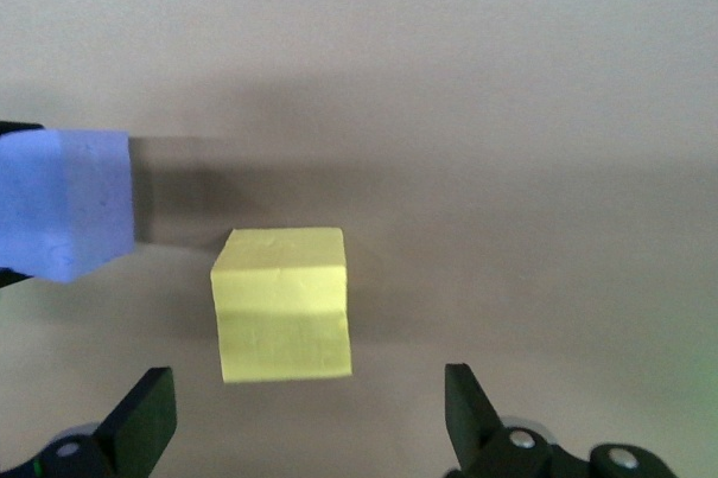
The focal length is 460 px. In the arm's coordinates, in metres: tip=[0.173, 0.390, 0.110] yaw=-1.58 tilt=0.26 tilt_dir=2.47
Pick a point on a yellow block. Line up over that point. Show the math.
Yellow block: at (279, 279)
Where the gripper would land: (325, 325)
Error right in the picture ~ -0.019 m
Error up in the picture ~ 0.020 m
Picture right, in the arm's axes = (cos(yaw), sin(yaw)) = (cos(-1.58), sin(-1.58)) = (-0.009, -1.000)
Picture up, in the arm's axes = (-sin(yaw), cos(yaw)) = (1.000, -0.009)
Move = error right * picture right + error up * picture up = -0.019 * (-0.009, -1.000) + 0.020 * (1.000, -0.009) = (0.020, 0.019) m
New position = tip + move = (0.173, 0.390) + (0.020, 0.019) = (0.193, 0.409) m
Length of the move = sqrt(0.020**2 + 0.019**2) = 0.028 m
Lined up before moving (within 0.02 m)? 0.028 >= 0.02, so no
